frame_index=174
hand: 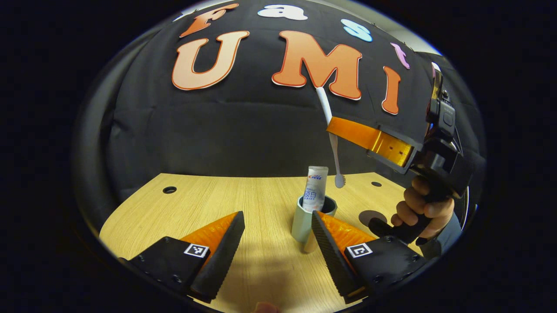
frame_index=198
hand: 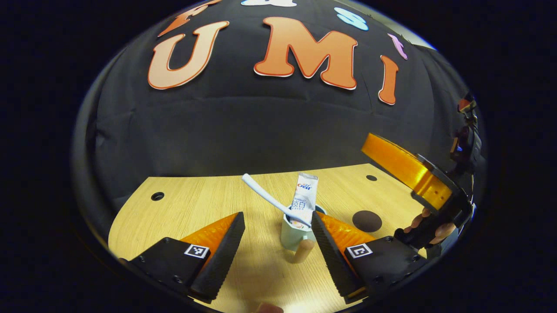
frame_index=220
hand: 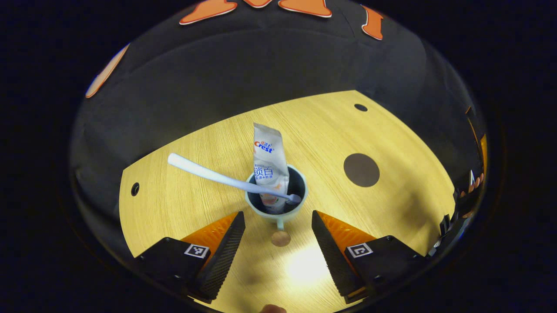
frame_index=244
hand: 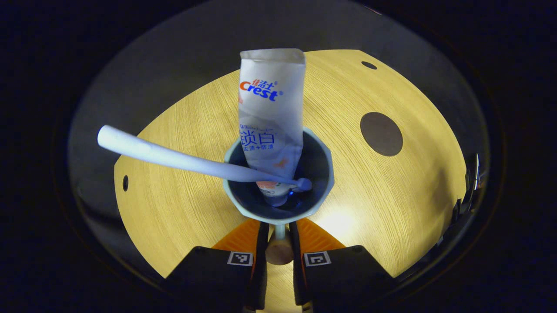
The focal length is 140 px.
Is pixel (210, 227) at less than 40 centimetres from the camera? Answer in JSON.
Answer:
{"value": true}
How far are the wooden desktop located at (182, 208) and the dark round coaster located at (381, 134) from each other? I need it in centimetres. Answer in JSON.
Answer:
{"value_cm": 44.0}
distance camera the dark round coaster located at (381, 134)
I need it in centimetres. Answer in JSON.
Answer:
{"value_cm": 23.0}
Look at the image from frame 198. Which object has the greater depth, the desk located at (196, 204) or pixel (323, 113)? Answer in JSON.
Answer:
{"value": "pixel (323, 113)"}
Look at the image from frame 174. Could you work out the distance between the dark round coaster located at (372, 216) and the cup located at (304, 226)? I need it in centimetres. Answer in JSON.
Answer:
{"value_cm": 27.9}
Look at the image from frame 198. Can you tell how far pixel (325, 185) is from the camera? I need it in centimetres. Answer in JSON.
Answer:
{"value_cm": 49.4}
